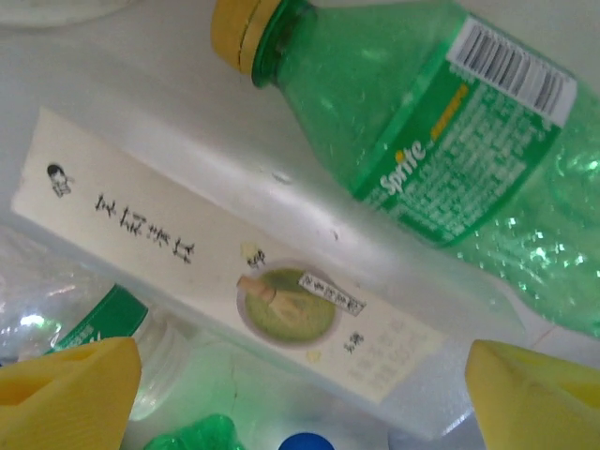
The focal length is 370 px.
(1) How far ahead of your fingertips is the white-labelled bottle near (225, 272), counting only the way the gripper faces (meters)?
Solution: 0.018 m.
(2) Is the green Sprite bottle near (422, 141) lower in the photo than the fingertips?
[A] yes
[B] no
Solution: B
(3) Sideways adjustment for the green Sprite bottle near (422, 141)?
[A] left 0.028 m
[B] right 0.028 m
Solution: B
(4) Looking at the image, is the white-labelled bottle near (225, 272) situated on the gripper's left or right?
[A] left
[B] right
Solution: A
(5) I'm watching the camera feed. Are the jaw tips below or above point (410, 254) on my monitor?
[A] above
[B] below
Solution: B
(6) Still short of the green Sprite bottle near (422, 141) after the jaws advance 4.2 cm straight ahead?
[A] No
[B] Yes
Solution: A
